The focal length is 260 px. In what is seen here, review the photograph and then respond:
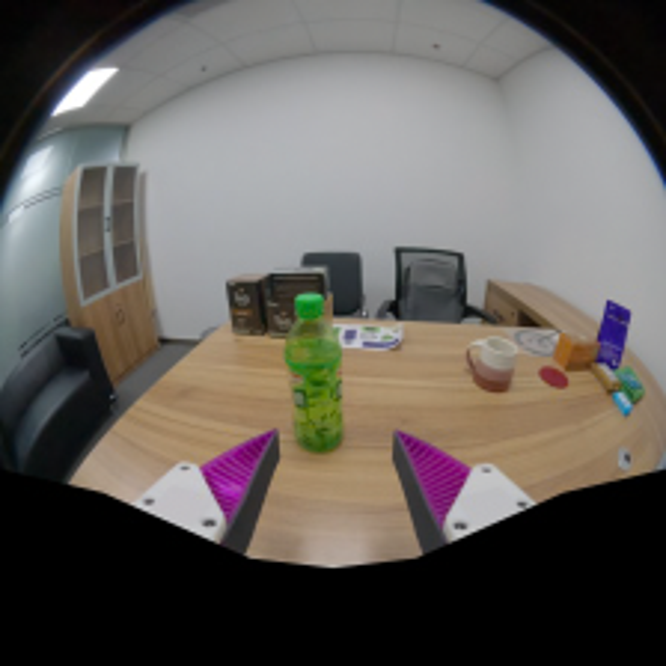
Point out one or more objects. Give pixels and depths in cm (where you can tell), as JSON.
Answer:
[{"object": "clear cup", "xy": [498, 361]}, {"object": "green plastic bottle", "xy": [313, 379], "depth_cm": 26.9}, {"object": "wooden conference table", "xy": [358, 492], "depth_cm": 25.8}, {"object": "wooden cabinet", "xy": [108, 263]}, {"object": "purple box", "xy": [613, 334]}]

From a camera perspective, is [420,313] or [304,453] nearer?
[304,453]

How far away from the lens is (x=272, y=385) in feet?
1.527

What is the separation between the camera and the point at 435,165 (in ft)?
4.543

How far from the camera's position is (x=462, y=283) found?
125.3 centimetres

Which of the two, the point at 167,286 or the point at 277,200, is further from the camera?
the point at 167,286

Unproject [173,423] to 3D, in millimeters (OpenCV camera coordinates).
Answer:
(-265, 152, 348)

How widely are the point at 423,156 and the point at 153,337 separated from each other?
2.807 m

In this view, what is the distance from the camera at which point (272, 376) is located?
0.491 meters

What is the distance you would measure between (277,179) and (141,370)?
1.951m

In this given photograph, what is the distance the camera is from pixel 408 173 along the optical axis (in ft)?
4.744

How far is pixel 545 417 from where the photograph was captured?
0.318 m

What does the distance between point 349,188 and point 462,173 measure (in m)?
0.807

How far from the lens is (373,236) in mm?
1656

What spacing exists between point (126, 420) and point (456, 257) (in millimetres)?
1577

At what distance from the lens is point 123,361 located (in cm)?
169.0

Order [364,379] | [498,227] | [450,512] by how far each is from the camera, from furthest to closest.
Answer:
[498,227], [364,379], [450,512]

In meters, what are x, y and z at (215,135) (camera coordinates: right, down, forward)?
(-0.961, -1.584, 1.454)
